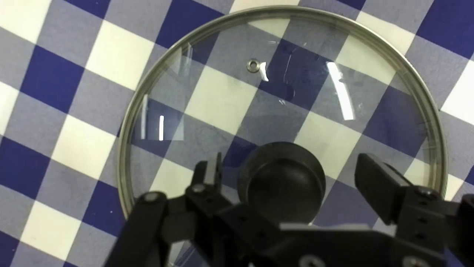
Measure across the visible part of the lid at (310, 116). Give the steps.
Physical span: about 23.8 cm
Endpoints: (130, 105), (439, 124)
Apparent span = sqrt((439 - 130)^2 + (124 - 105)^2) = 310 px
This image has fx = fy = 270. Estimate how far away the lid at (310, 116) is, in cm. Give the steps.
Distance from the camera = focal length * physical span / apparent span = 270 * 23.8 / 310 = 20.7 cm
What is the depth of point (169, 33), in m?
0.21
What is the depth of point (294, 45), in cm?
20.6
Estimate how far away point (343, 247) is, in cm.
8.9
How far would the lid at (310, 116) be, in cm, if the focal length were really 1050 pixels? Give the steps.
Distance from the camera = focal length * physical span / apparent span = 1050 * 23.8 / 310 = 80.6 cm
